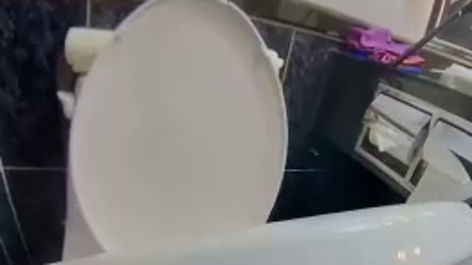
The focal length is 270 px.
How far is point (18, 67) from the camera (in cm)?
46.6
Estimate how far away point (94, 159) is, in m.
0.379
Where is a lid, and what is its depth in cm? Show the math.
Pixel: (179, 143)
Edge pixels: (72, 120), (285, 120)
Apparent size = 285 − 72 = 213 px
Actual size ≈ 33.9 cm
Distance from the camera = focal length × actual size / apparent size = 270 × 33.9 / 213 = 43.0 cm
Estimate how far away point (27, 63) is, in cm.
47.0
